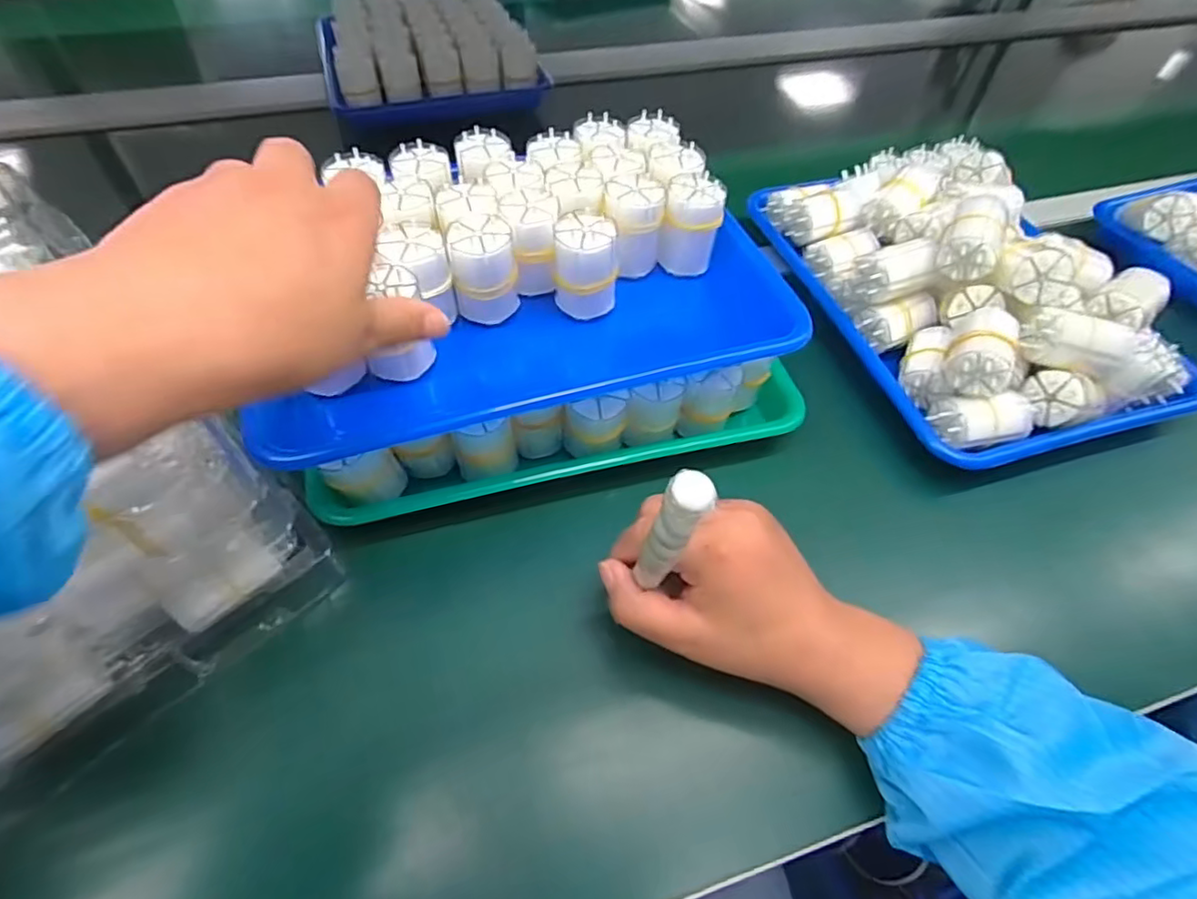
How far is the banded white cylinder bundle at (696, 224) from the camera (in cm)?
42.4
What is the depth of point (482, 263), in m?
0.37
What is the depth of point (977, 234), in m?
0.43
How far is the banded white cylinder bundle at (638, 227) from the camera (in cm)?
41.5
